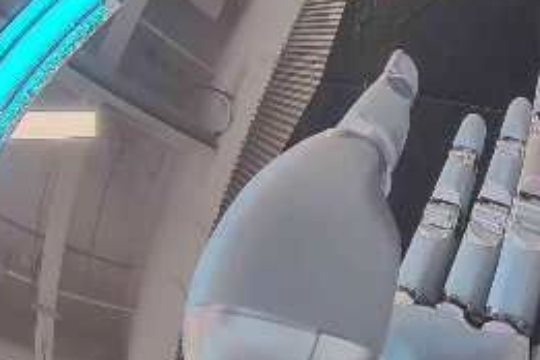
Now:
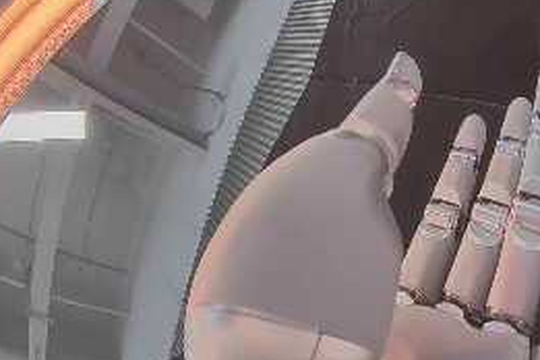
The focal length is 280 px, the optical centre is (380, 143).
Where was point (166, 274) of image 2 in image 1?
[174, 271]
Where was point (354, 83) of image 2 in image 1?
[365, 87]
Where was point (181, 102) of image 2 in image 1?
[190, 101]
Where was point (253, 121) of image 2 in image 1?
[264, 122]
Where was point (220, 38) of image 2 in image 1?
[230, 38]
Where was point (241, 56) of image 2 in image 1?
[250, 57]
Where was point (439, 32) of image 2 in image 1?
[450, 37]
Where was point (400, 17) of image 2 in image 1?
[411, 22]
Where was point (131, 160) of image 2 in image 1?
[140, 158]
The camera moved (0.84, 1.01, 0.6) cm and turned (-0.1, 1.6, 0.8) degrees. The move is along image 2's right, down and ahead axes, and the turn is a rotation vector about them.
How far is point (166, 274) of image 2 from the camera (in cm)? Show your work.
Same point in image 1: (174, 271)
Lens distortion: too large to triangulate
Depth by eye ~ 171.9 cm
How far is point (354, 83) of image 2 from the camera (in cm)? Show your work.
Same point in image 1: (365, 87)
Lens distortion: too large to triangulate
Depth by eye ~ 112.9 cm
